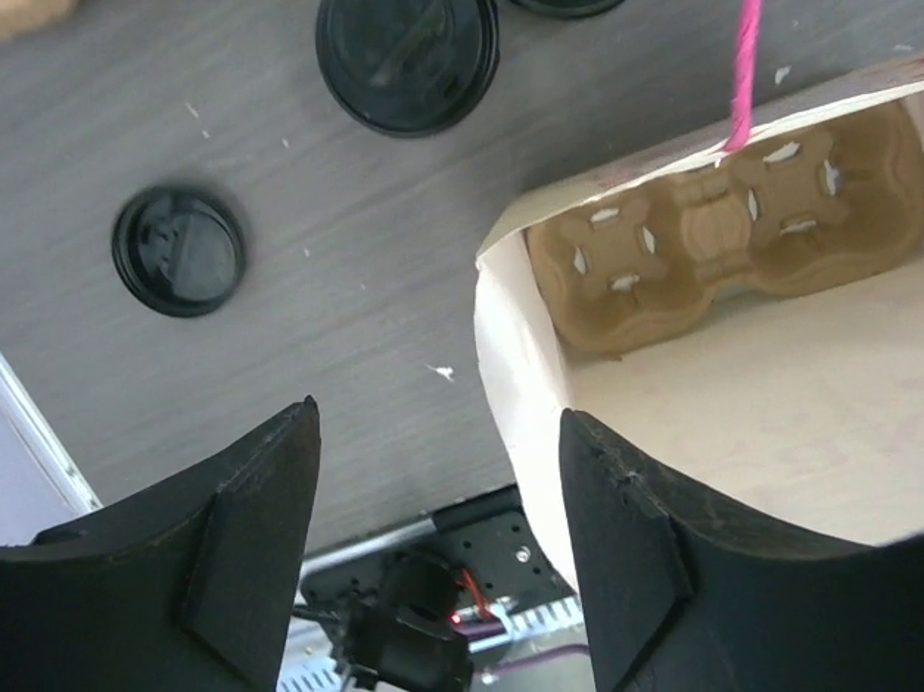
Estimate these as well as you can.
Input: if the hand moves 13 cm straight ahead, does it still fall short of the tan pulp tray at (789, 221)
(Y/N)
Output: Y
Input: Is the black lid at (407, 36) still farther away than 50 cm along the line the tool tip is pointing? (Y/N)
Output: N
Input: If I wanted my jaws lined up with the black lid at (407, 36), how far would I slide sideways? Use a full sentence.
Output: Measured left/right from the fingertips, the black lid at (407, 36) sits 1.6 cm to the left.
Input: Operator check: the tan pulp tray at (789, 221) left or right of TCP? Use a full sentence.
Output: To bring the tool in line with the tan pulp tray at (789, 221), nudge it right.
